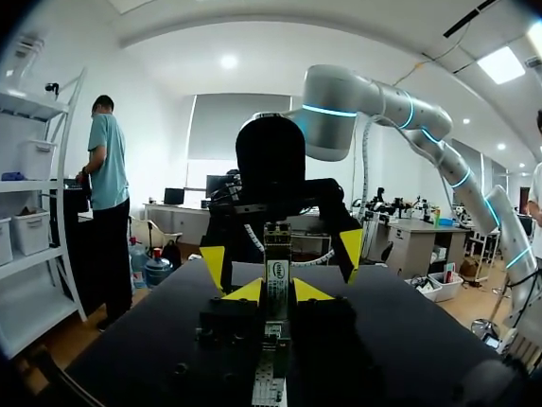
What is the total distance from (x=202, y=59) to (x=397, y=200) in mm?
2791

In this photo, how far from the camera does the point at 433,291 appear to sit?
125.0 cm

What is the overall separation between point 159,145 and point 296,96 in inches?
90.13

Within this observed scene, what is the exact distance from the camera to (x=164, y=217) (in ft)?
9.610

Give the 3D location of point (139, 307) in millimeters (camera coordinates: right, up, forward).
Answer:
(-269, -209, 299)

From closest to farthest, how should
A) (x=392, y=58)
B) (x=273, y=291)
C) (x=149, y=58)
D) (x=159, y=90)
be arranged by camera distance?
(x=273, y=291)
(x=392, y=58)
(x=149, y=58)
(x=159, y=90)

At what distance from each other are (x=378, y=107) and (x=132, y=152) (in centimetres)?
264.1

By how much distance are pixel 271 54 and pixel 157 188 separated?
7.981 ft

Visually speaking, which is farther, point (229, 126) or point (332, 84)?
point (229, 126)

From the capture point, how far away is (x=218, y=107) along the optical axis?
114.94 inches

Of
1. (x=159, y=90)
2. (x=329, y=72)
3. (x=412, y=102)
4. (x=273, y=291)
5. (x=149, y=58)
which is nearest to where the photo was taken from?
(x=273, y=291)

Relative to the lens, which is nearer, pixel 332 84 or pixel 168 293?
pixel 332 84

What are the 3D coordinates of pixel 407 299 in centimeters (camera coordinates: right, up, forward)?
(34.1, -24.3, 37.2)

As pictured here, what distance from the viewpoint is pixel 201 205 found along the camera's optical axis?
8.231 feet

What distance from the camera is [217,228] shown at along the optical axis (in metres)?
0.168

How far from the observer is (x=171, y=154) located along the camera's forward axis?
2989mm

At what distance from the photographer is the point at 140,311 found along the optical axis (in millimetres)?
286

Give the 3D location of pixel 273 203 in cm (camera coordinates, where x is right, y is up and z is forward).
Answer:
(0.3, 0.0, 19.9)

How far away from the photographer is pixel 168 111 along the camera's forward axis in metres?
2.668

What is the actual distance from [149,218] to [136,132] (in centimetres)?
124.3

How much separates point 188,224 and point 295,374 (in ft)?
10.522

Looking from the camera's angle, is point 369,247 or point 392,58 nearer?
point 392,58

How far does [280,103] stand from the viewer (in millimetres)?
2883
